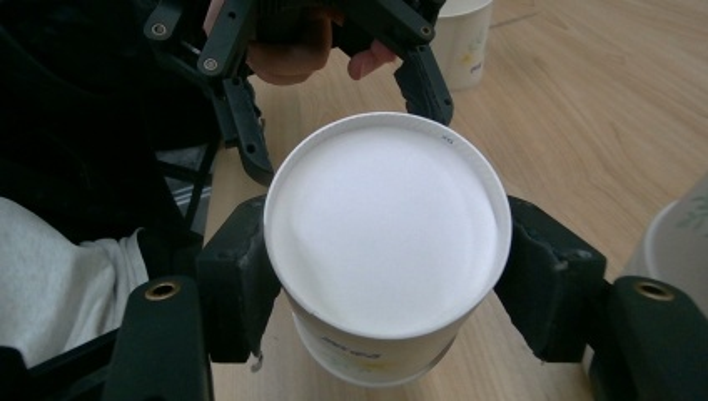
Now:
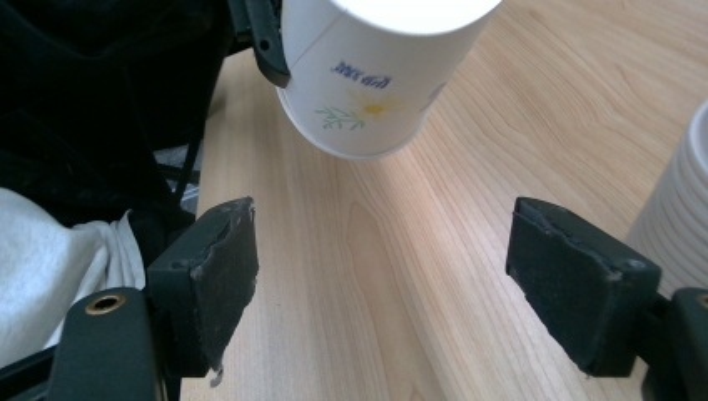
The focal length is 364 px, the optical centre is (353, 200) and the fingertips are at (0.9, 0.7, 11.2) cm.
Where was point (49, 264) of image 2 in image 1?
[54, 284]
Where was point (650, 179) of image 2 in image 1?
[630, 243]
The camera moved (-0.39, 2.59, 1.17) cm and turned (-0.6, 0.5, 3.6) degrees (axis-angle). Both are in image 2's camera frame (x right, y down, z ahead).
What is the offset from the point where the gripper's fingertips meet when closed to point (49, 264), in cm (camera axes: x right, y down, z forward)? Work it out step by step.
Match in image 1: (54, 284)
Lens distortion: small
Corrected for the turn = (54, 284) rotated by (0.6, -0.5, -3.6) degrees = (55, 299)
Disparity in y = 299 - 264 = 35 px
Pixels from centre = 299 - 200 = 99 px
Depth = (focal length × move down - pixels from centre × move ahead) / disparity = (364 × 2.59 - 99 × 1.17) / 35 = (942.76 - 115.83) / 35 = 826.93 / 35 = 23.6 cm
Right of the camera ≈ -19.9 cm
Down from the camera ≈ 4.2 cm
From the fingertips = (right, down, depth) - fingertips = (-19.9, 4.2, 23.6) - (0.9, 0.7, 11.2) = (-20.8, 3.5, 12.4) cm
Between the fingers? no
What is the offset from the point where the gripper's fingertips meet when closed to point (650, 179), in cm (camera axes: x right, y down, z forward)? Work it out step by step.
Match in image 1: (630, 243)
Lens distortion: small
Corrected for the turn = (630, 243) rotated by (0.6, -0.5, -3.6) degrees = (627, 222)
Disparity in y = 222 - 179 = 43 px
Pixels from centre = 222 - 200 = 22 px
Depth = (focal length × move down - pixels from centre × move ahead) / disparity = (364 × 2.59 - 22 × 1.17) / 43 = (942.76 - 25.74) / 43 = 917.02 / 43 = 21.3 cm
Right of the camera ≈ 17.6 cm
Down from the camera ≈ -1.2 cm
From the fingertips = (right, down, depth) - fingertips = (17.6, -1.2, 21.3) - (0.9, 0.7, 11.2) = (16.7, -1.9, 10.1) cm
Between the fingers? no
